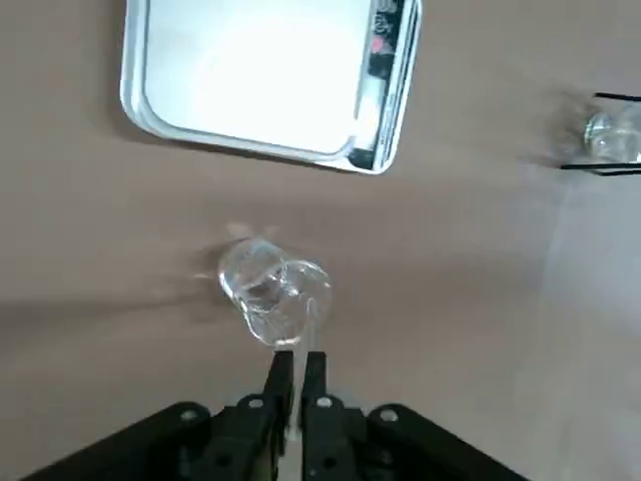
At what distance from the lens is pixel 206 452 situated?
3.19 inches

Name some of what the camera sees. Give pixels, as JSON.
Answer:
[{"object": "tiny clear glass beaker", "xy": [271, 290]}, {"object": "thin clear glass rod", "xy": [303, 331]}]

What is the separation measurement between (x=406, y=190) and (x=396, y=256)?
63 mm

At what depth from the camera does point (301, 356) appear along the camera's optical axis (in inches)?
12.11

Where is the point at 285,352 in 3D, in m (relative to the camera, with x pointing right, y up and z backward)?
(-0.014, -0.040, -0.147)

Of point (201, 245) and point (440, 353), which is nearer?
point (201, 245)

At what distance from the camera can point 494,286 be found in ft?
1.53

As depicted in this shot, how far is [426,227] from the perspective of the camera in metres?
0.39

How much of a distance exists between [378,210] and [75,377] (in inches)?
10.43

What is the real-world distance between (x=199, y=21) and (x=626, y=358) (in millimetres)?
893

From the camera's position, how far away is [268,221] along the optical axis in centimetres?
30.2

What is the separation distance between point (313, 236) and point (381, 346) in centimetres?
14.6

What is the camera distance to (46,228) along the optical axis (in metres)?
0.23

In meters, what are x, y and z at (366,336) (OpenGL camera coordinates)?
(0.043, -0.089, -0.382)

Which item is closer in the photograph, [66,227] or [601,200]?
[66,227]

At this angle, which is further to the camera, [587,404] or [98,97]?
[587,404]

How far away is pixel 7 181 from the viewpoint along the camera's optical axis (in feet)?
0.71

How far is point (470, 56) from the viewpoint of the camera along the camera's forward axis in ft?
1.19
